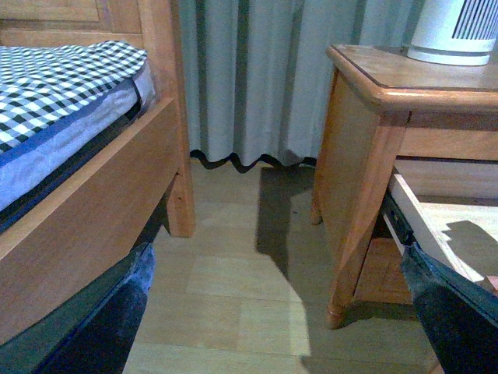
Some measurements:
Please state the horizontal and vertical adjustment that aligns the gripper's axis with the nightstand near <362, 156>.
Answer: Move 156 mm right and 111 mm down.
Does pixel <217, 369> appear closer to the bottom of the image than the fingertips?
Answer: Yes.
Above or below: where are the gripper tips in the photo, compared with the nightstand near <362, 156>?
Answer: The gripper tips appear below the nightstand near <362, 156> in the photo.
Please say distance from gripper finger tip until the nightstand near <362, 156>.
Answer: 387 mm in a straight line.
